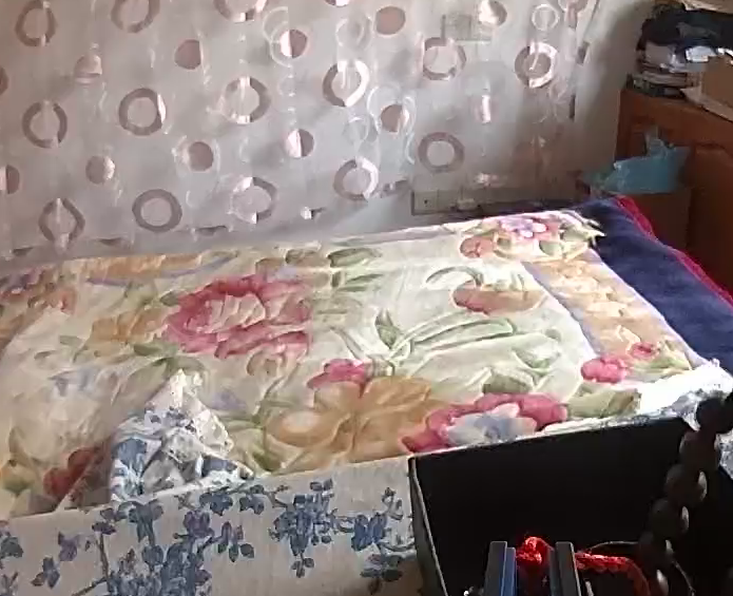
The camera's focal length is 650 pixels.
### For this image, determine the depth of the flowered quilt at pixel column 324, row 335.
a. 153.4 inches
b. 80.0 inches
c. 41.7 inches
c.

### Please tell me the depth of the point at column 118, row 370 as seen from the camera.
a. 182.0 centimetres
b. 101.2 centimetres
b.

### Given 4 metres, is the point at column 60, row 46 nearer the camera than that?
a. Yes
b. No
a.

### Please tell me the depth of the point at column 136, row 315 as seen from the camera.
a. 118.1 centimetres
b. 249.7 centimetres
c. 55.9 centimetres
a.

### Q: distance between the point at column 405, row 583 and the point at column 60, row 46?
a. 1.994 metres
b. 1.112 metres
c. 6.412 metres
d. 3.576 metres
a.

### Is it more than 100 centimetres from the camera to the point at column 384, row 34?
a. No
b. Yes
b.

